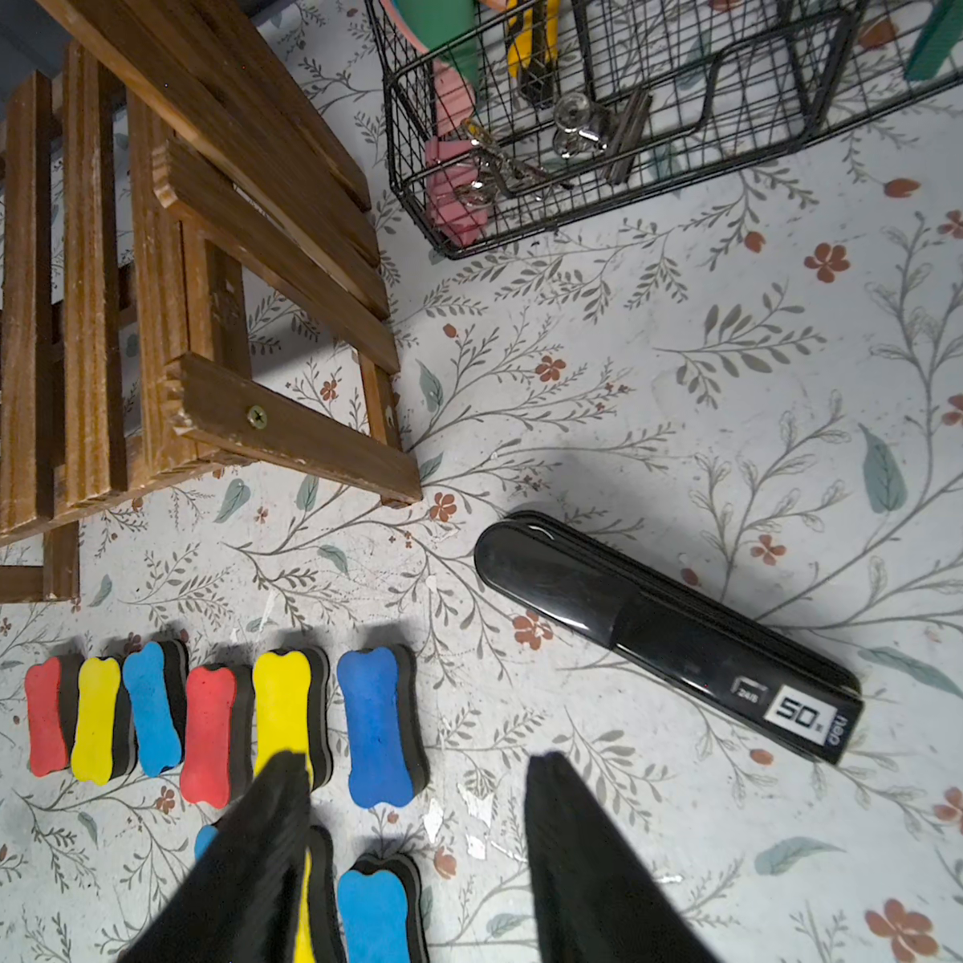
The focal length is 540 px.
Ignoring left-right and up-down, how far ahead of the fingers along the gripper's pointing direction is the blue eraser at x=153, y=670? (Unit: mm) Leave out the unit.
188
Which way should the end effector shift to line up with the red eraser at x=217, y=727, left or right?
left
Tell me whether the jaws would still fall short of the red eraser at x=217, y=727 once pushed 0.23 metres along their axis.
No
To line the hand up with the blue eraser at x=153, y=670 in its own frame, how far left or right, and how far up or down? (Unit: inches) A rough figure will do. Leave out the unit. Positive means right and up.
[-7, -7]
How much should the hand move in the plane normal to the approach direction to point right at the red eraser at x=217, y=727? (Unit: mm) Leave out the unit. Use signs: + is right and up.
[-119, -174]
